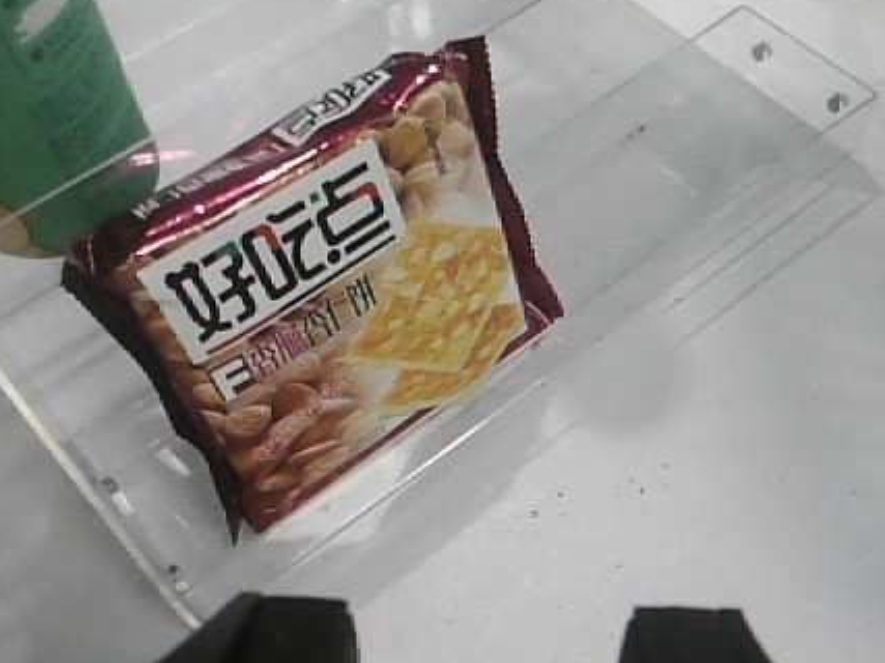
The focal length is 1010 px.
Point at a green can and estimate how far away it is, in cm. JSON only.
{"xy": [1, 88], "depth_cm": 26.1}
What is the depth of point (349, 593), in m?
0.365
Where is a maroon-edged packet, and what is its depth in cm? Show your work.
Position in the image: (332, 284)
Endpoints: (160, 392), (504, 172)
Apparent size = √((504 - 160)² + (392 - 172)²) = 408 px
Actual size ≈ 13.3 cm
Distance = focal length · actual size / apparent size = 1010 · 13.3 / 408 = 32.9 cm
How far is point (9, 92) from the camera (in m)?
0.264
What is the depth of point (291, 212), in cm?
29.7
